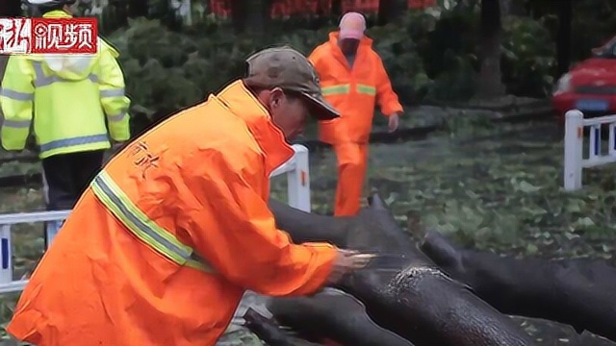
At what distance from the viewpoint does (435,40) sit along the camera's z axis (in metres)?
19.7

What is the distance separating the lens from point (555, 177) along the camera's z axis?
11.6 metres

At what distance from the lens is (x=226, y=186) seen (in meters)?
3.17

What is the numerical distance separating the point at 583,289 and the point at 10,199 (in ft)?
26.4

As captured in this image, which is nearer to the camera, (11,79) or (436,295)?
(436,295)

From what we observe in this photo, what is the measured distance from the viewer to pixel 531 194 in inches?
416

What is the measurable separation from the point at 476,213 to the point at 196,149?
267 inches

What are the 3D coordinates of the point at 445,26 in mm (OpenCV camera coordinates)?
(2318, -2481, 20078)

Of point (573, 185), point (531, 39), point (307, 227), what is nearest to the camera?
point (307, 227)

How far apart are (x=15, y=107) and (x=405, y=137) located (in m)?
9.14

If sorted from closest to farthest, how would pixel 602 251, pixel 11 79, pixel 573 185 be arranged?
pixel 11 79 < pixel 602 251 < pixel 573 185

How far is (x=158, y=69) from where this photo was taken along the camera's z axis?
47.8 feet

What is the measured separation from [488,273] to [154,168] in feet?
5.80

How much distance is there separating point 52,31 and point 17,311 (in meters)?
4.71

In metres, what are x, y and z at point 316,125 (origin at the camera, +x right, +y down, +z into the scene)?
(0.10, -0.56, 13.89)

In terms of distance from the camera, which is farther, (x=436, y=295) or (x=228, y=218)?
(x=436, y=295)

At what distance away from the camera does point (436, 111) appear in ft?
57.2

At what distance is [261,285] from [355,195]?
5204 mm

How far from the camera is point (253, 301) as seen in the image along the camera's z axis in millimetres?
6457

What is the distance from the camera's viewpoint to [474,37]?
20.5 metres

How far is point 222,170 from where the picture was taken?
3176 mm

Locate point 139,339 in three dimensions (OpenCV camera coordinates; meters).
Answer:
(-0.47, 0.46, 3.29)

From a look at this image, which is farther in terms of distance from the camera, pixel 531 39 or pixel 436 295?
pixel 531 39
